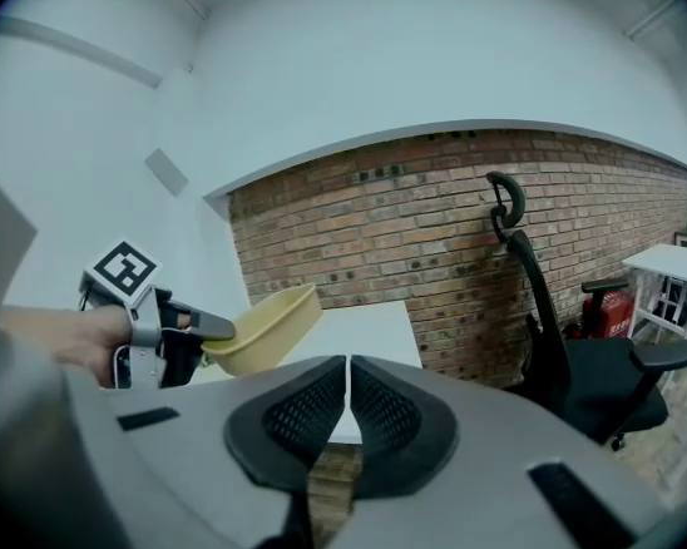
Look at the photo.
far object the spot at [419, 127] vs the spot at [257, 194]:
spot at [257, 194]
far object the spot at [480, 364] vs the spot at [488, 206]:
spot at [480, 364]
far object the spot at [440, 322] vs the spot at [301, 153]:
spot at [440, 322]
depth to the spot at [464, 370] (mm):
831
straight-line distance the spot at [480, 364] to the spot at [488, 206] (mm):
785
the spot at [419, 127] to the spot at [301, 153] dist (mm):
450
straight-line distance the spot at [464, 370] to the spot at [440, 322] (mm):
337
